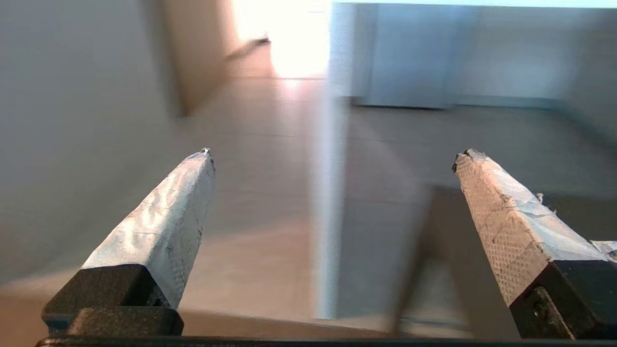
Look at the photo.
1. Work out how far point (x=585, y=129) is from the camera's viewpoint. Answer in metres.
Roughly 1.83 m.
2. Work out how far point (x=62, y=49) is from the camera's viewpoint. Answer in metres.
Roughly 1.10 m.
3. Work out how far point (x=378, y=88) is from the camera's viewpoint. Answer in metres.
Roughly 2.13 m.
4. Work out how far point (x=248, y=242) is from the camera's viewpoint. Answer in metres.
Roughly 1.14 m.
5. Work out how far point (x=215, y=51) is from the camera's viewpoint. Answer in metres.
Roughly 2.39 m.
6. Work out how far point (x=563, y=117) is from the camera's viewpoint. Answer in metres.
Roughly 2.05 m.
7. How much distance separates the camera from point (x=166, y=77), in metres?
Roughly 1.70 m.
